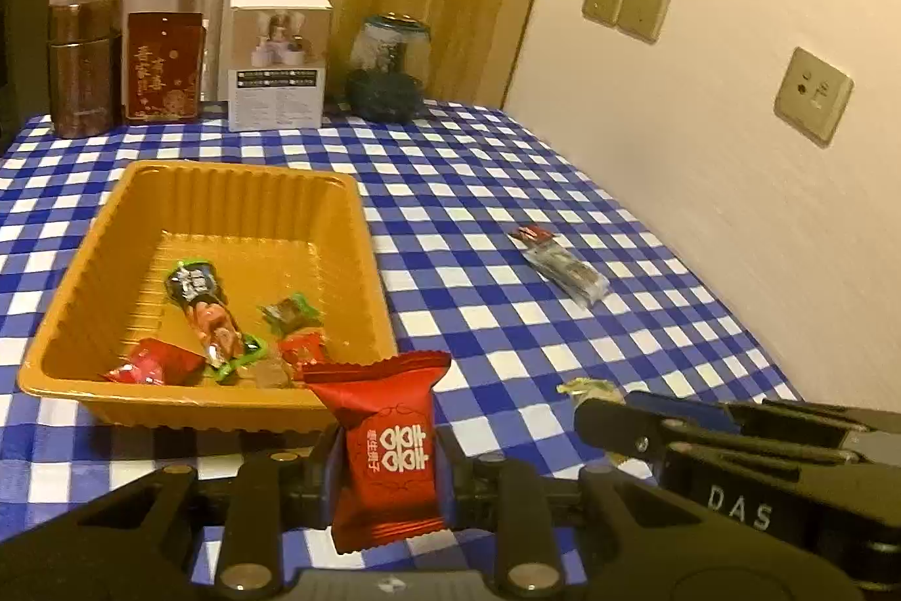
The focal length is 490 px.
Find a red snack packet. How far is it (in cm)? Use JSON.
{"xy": [383, 404], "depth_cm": 14.4}
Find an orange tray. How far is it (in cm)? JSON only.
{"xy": [277, 232], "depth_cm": 45.2}
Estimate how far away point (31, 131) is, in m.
0.55
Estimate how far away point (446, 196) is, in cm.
57.9
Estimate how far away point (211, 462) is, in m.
0.27
